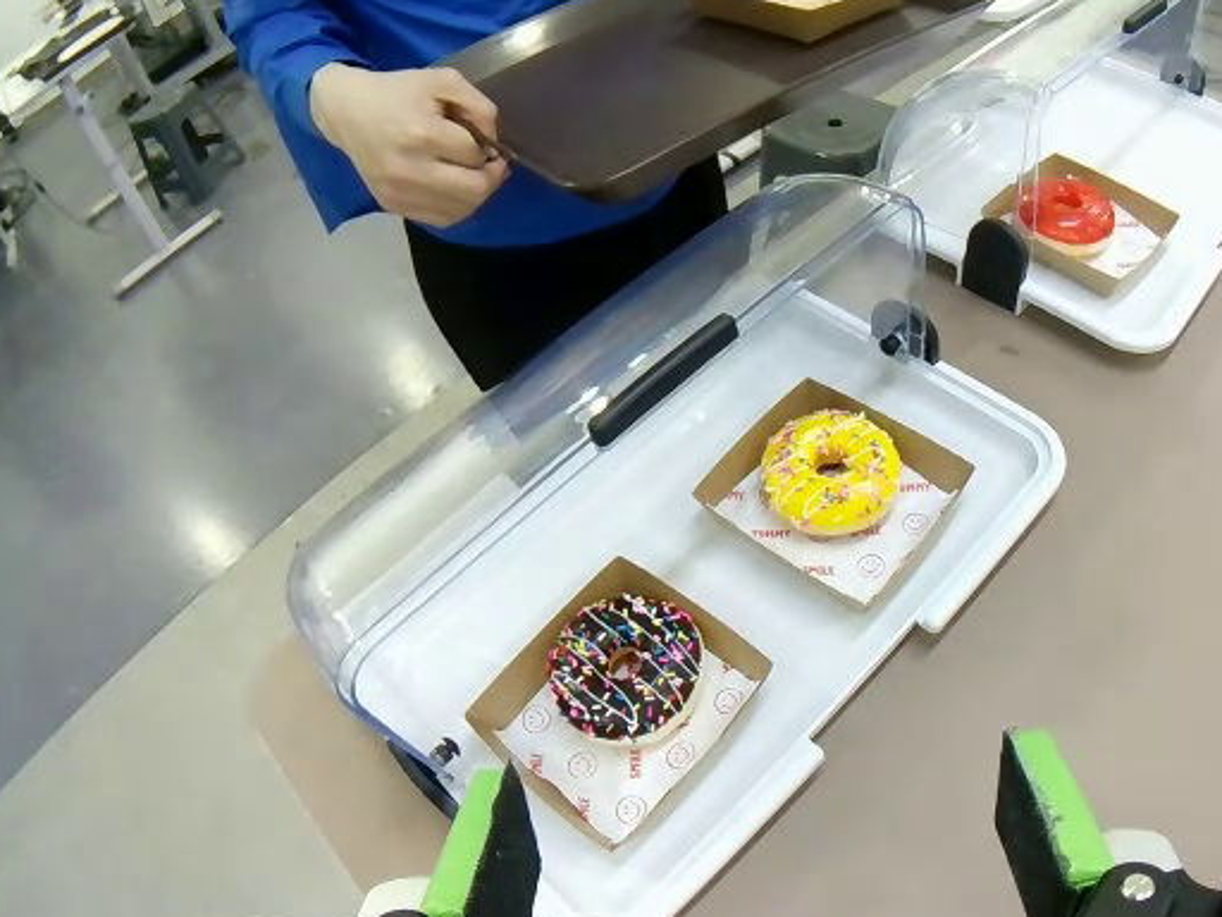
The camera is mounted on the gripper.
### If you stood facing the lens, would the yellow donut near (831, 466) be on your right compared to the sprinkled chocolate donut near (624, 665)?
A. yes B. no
B. no

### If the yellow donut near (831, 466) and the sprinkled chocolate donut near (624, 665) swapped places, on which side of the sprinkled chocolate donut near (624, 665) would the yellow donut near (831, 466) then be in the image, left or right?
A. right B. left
B. left

